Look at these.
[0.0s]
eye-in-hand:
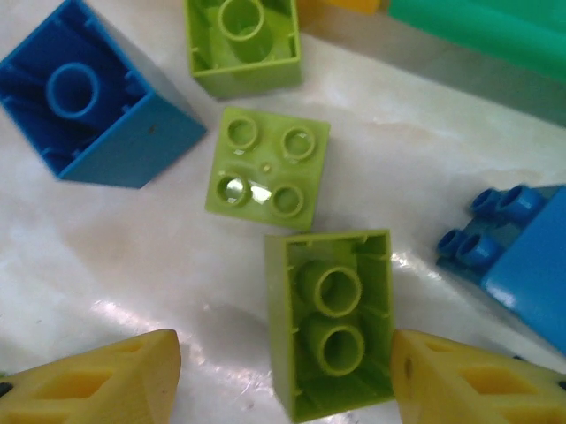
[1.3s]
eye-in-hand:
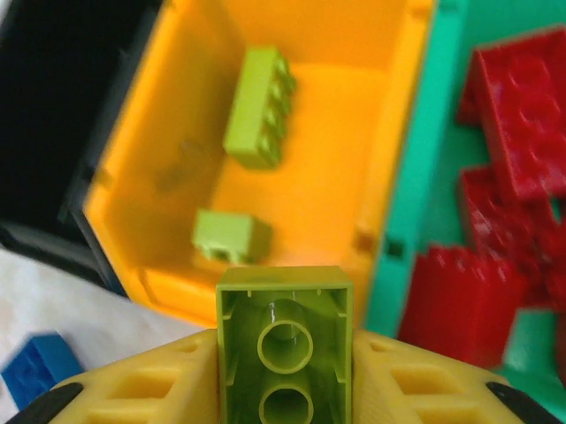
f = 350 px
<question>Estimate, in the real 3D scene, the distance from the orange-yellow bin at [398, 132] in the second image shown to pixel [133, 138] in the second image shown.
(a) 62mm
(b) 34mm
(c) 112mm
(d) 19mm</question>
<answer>c</answer>
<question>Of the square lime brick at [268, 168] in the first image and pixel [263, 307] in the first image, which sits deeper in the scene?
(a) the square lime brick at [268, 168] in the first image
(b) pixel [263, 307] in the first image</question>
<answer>b</answer>
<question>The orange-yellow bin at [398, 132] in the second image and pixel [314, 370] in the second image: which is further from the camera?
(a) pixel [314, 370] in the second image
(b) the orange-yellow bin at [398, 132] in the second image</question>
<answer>b</answer>
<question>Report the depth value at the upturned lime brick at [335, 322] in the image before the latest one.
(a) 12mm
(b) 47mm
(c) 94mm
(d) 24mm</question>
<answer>c</answer>
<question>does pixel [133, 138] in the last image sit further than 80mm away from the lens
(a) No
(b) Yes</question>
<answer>b</answer>
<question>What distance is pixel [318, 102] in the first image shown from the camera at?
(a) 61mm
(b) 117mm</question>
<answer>b</answer>
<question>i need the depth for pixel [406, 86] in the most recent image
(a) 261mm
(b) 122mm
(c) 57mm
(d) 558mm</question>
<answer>b</answer>
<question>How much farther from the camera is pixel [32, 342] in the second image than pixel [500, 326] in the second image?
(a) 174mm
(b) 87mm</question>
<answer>b</answer>
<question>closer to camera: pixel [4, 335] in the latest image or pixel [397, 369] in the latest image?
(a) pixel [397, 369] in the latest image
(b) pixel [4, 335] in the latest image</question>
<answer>a</answer>
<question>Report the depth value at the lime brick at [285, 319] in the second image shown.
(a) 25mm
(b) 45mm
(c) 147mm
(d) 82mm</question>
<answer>d</answer>
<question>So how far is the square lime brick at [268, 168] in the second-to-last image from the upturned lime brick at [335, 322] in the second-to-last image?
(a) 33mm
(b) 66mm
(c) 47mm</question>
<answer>c</answer>
